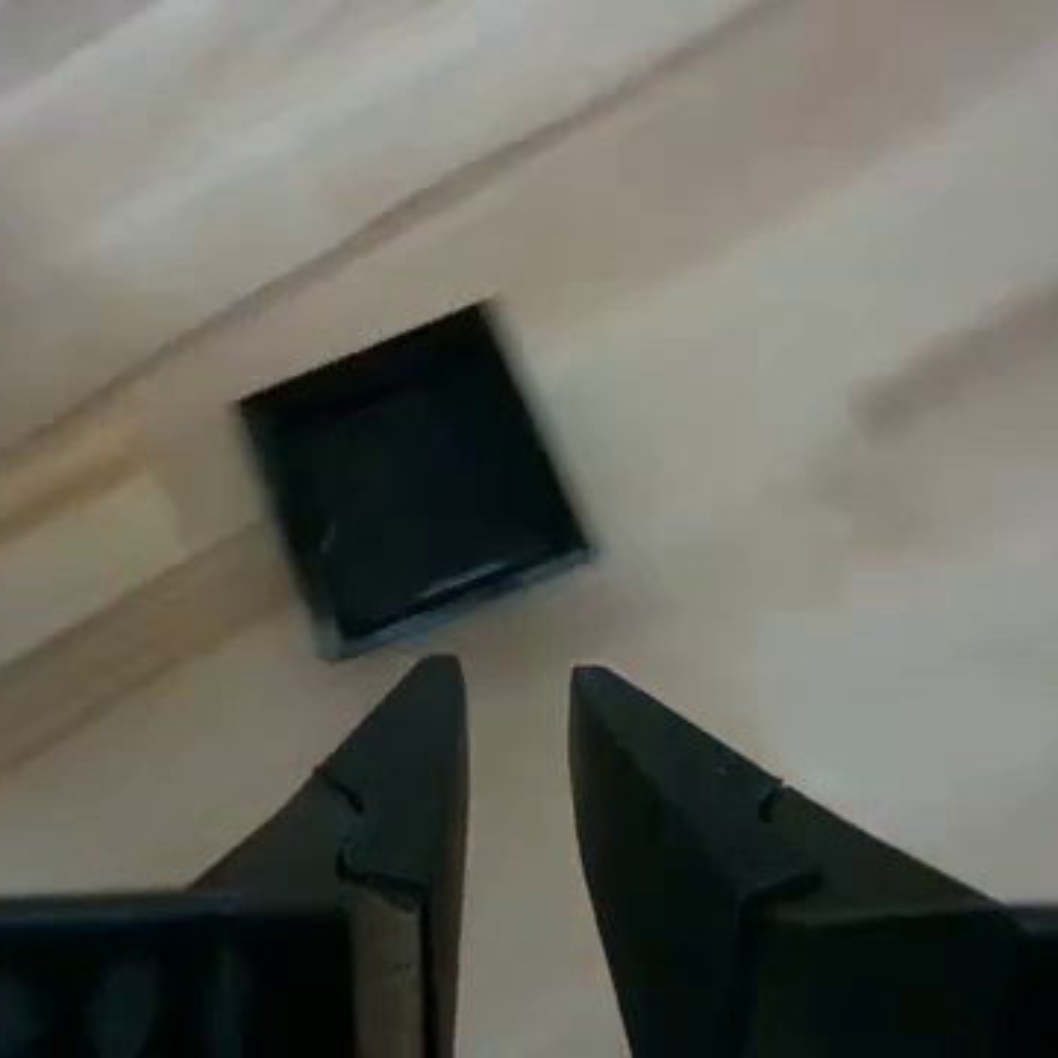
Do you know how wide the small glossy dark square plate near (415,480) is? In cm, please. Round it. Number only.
6
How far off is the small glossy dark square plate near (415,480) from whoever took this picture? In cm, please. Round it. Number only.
21
